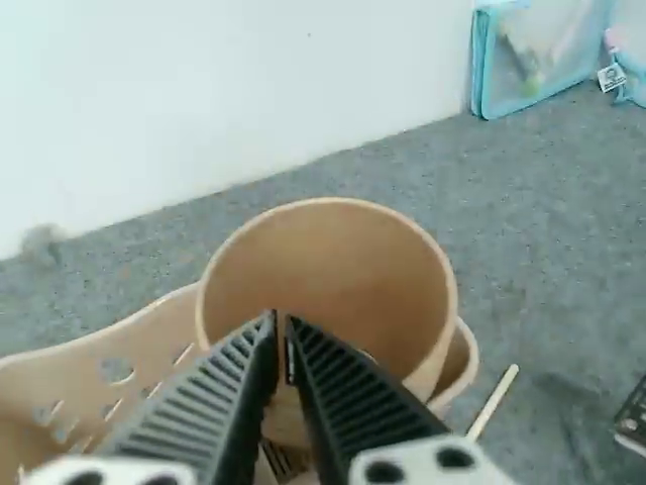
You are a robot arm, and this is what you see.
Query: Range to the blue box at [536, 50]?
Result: 0.548 m
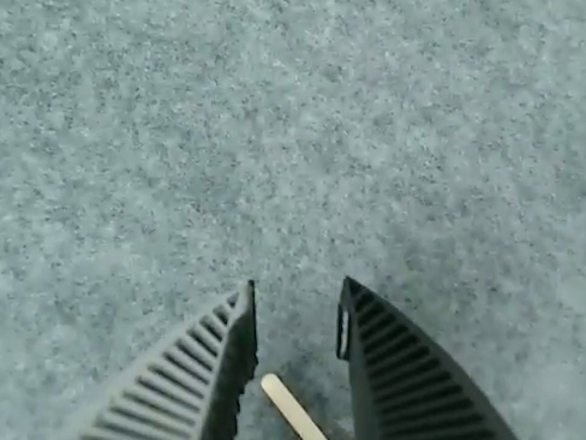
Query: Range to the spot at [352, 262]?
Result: 0.188 m
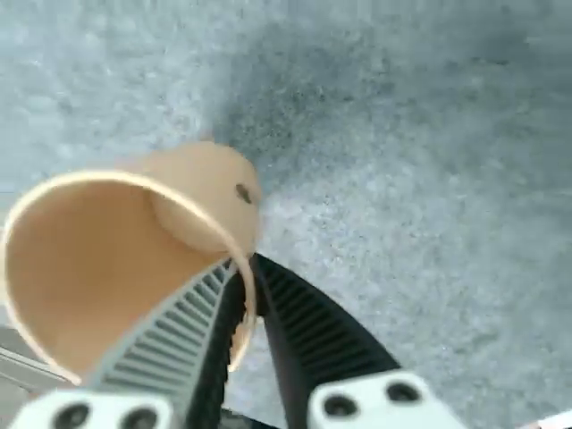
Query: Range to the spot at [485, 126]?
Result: 0.199 m
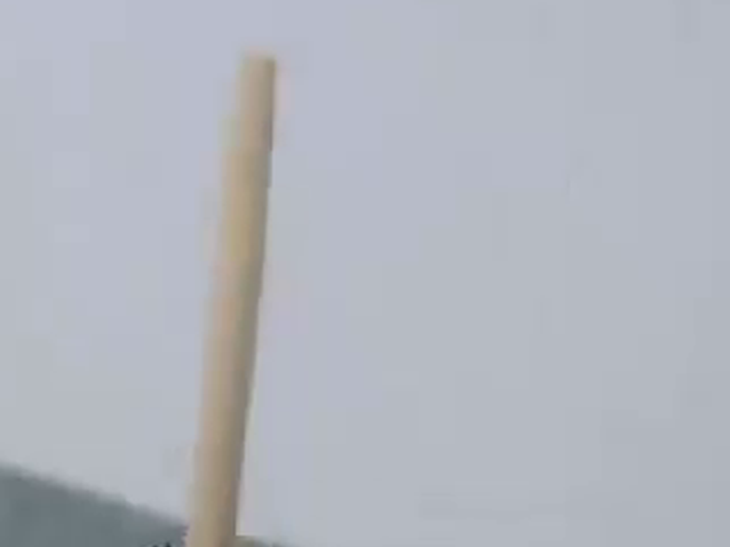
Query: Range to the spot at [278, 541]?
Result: 0.516 m
